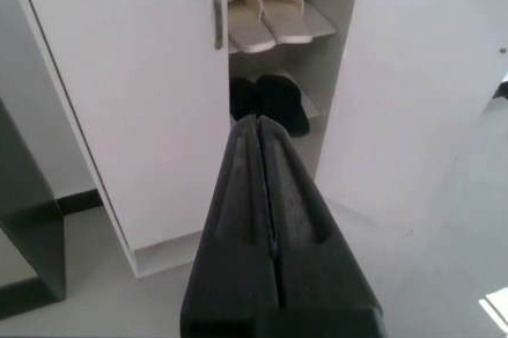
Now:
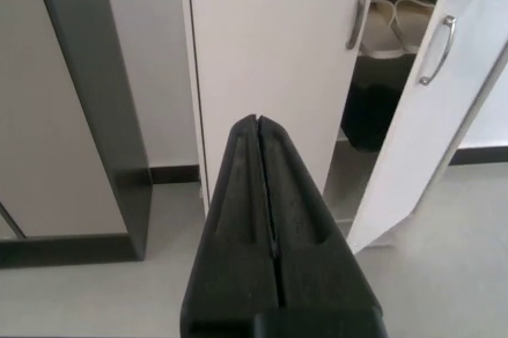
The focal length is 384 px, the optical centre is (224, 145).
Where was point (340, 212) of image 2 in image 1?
hidden
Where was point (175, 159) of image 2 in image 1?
[82, 184]
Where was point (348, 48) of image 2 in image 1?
[217, 47]
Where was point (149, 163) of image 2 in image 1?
[55, 194]
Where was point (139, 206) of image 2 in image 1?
[48, 243]
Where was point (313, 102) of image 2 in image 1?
[197, 106]
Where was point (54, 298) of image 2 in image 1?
out of view
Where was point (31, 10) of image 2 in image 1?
out of view
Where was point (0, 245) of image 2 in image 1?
out of view
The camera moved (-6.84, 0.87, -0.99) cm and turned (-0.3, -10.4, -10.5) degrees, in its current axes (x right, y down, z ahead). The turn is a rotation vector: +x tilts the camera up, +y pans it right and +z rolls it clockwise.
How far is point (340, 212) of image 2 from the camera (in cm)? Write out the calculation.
In image 1: hidden, so can't triangulate
Depth ≈ 96.4 cm
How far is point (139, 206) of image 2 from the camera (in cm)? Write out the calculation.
In image 1: (48, 243)
Lens distortion: small
Corrected for the turn = (48, 243) rotated by (0.3, 10.4, 10.5) degrees = (113, 209)
Shift in x = 113 - 139 = -26 px
Pixels from centre = 113 - 224 = -111 px
Depth = (focal length × move right - pixels from centre × move ahead) / shift = (384 × (-6.84) - (-111) × (-0.99)) / (-26) = (-2626.56 - 109.89) / (-26) = -2736.45 / (-26) = 105.2 cm
